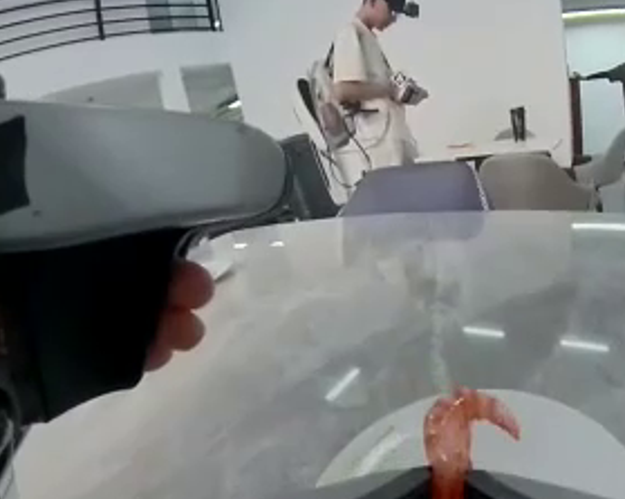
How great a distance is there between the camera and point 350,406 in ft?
0.716

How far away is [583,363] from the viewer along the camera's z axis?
0.162 m

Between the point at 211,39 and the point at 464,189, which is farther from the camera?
the point at 211,39

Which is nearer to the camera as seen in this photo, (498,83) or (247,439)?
(247,439)

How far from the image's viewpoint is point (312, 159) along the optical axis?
12.499ft

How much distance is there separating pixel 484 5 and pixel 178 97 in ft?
11.776

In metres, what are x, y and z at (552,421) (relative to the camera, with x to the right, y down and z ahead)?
(0.117, 0.089, 0.128)

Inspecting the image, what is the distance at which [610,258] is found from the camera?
265mm

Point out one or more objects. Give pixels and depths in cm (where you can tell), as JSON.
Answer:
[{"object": "orange-pink shrimp", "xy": [451, 457]}, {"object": "white plate", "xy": [585, 464], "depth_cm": 10.0}]

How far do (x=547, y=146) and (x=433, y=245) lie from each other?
1.329 metres

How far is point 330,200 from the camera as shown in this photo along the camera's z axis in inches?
157.89

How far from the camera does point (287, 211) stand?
12.724ft

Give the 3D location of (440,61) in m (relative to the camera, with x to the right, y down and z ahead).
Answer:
(0.953, -1.647, 2.658)

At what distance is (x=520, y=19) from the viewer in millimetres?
2099

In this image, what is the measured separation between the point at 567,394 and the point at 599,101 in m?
5.542

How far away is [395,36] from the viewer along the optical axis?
2875 millimetres

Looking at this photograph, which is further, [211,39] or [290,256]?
[211,39]

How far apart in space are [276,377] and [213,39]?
5.337 meters
